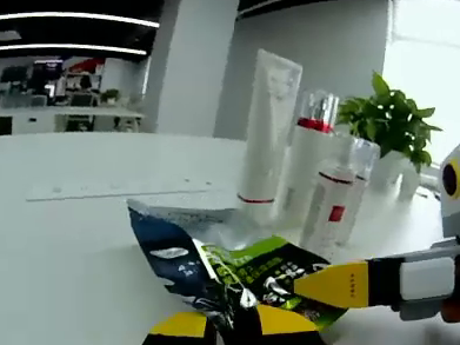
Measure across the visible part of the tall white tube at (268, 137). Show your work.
Physical size: about 4.1 cm
Edges: (247, 134), (286, 140)
Size in the image = sqrt((286 - 247)^2 + (140 - 134)^2) = 39 px
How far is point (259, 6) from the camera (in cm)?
262.8
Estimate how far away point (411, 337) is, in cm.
12.1
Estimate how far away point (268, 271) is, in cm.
14.8
